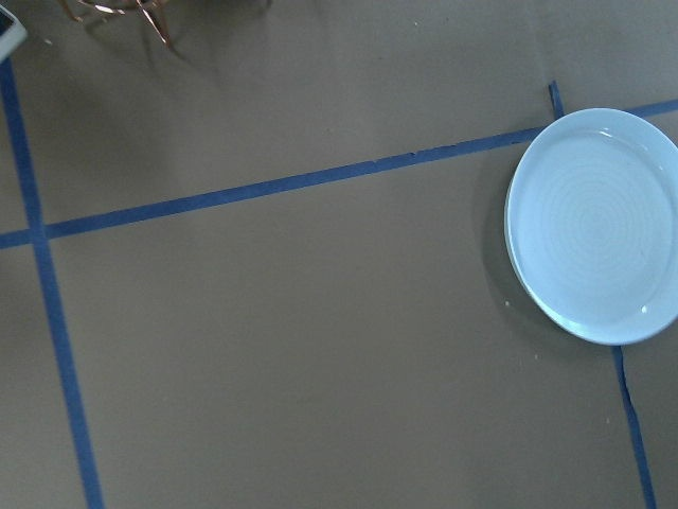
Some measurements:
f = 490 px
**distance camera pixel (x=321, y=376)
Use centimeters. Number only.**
34.6

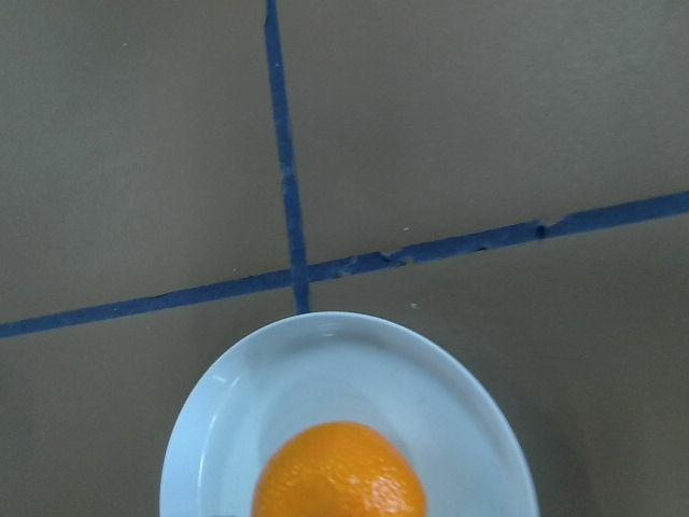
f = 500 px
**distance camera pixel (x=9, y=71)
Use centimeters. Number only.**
37.9

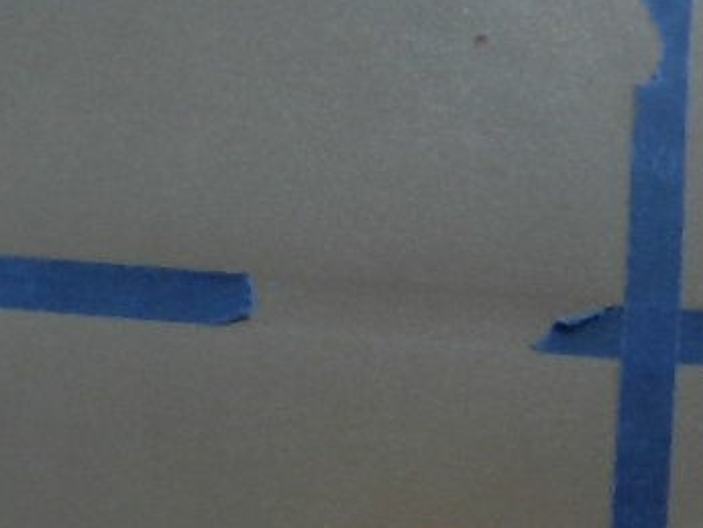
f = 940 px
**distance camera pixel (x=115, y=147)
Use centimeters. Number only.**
17.6

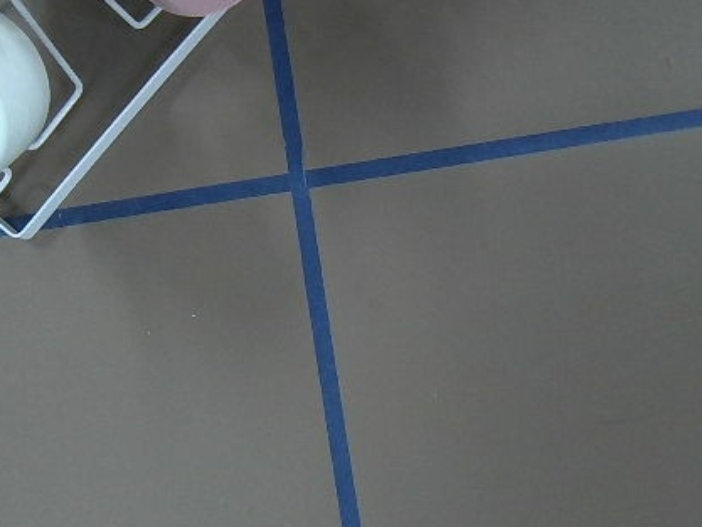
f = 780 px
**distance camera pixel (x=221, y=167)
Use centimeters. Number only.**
41.4

